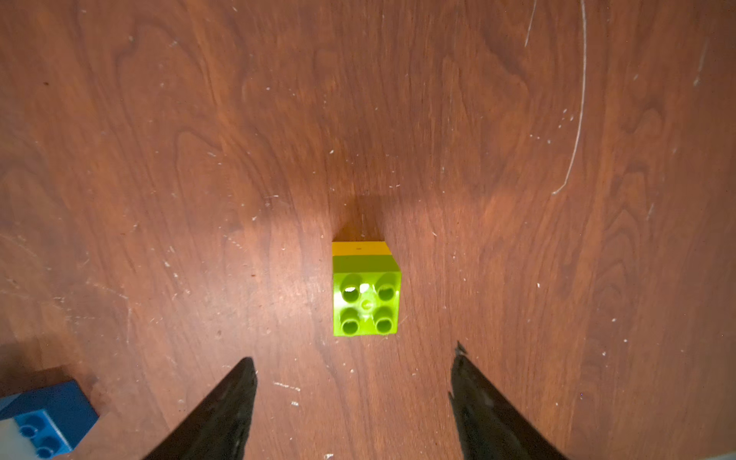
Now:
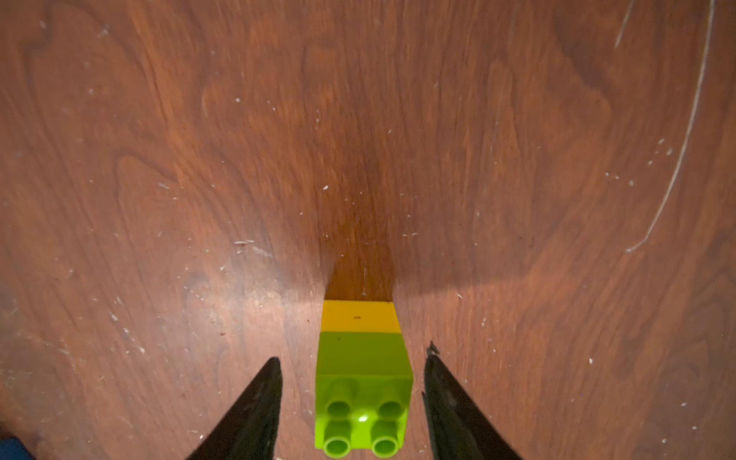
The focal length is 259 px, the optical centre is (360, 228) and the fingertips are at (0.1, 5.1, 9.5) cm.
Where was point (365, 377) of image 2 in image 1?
[367, 273]
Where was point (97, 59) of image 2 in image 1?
[168, 61]
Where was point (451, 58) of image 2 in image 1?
[416, 56]
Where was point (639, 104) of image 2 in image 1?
[546, 85]
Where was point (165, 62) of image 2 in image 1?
[216, 63]
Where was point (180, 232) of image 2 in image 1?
[222, 190]
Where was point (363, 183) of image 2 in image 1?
[359, 147]
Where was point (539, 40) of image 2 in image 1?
[474, 43]
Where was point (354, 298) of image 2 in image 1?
[355, 239]
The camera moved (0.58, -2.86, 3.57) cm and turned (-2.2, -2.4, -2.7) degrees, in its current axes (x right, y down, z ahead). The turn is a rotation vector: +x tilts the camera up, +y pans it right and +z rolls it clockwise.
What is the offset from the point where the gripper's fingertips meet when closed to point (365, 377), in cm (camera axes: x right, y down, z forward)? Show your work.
Same point in image 1: (367, 273)
Lens distortion: small
With the camera's turn undone = (367, 273) rotated by (2.2, 2.4, 2.7) degrees = (376, 263)
Disparity in y = 263 - 377 = -114 px
Pixels from centre = 263 - 228 = 35 px
Depth = (focal length * move down - pixels from centre * move ahead) / disparity = (259 * (-2.86) - 35 * 3.57) / (-114) = (-740.74 - 124.95) / (-114) = -865.69 / (-114) = 7.6 cm
Right of the camera ≈ 0.1 cm
Down from the camera ≈ 4.1 cm
From the fingertips = (right, down, depth) - fingertips = (0.1, 4.1, 7.6) - (0.1, 5.1, 9.5) = (0.0, -1.0, -1.9) cm
Would the fingertips close on that exact spot? maybe
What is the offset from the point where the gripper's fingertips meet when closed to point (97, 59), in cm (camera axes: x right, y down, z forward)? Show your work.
Same point in image 1: (168, 61)
Lens distortion: small
With the camera's turn undone = (168, 61) rotated by (2.2, 2.4, 2.7) degrees = (188, 43)
Disparity in x = 188 - 97 = 91 px
Pixels from centre = 188 - 360 = -172 px
Depth = (focal length * move right - pixels from centre * move ahead) / disparity = (259 * 0.58 - (-172) * 3.57) / 91 = (150.22 - (-614.04)) / 91 = 764.26 / 91 = 8.4 cm
Right of the camera ≈ -8.6 cm
Down from the camera ≈ -5.1 cm
From the fingertips = (right, down, depth) - fingertips = (-8.6, -5.1, 8.4) - (0.1, 5.1, 9.5) = (-8.7, -10.2, -1.1) cm
Would the fingertips close on that exact spot? no
